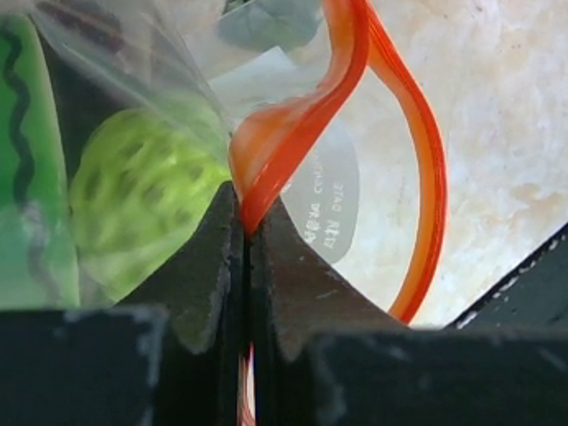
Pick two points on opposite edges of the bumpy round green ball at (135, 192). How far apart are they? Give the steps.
True size ≈ 6.6 cm
Edge pixels: (84, 271), (178, 128)
Size in the image = sqrt((178 - 84)^2 + (271 - 128)^2) = 171 px
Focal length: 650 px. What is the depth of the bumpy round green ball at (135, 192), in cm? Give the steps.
Distance from the camera = focal length * true size / size in the image = 650 * 6.6 / 171 = 25.1 cm
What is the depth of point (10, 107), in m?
0.231
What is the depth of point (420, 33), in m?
0.429
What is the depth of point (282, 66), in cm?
38.3
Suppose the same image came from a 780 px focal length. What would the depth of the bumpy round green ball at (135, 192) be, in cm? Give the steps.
Distance from the camera = focal length * true size / size in the image = 780 * 6.6 / 171 = 30.1 cm
